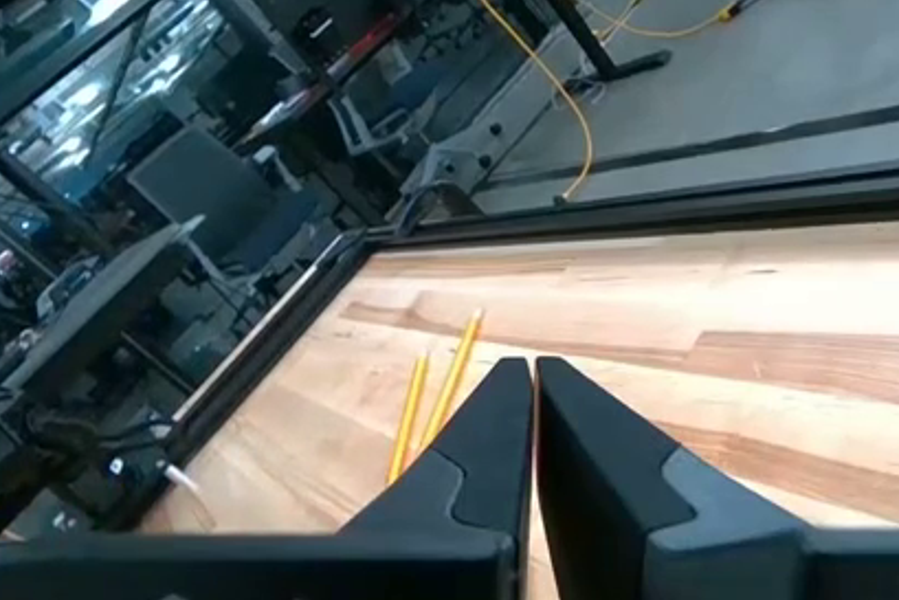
(1) Measured only along the gripper's pointing direction, how far away from the fingertips is the pencil near [423, 361]?
A) 17.8 centimetres
B) 37.0 centimetres
C) 77.0 centimetres
Solution: B) 37.0 centimetres
(2) how far is the pencil near [423, 361] off the gripper centerline, left or right?
A) 4.3 centimetres right
B) 4.3 centimetres left
Solution: B) 4.3 centimetres left
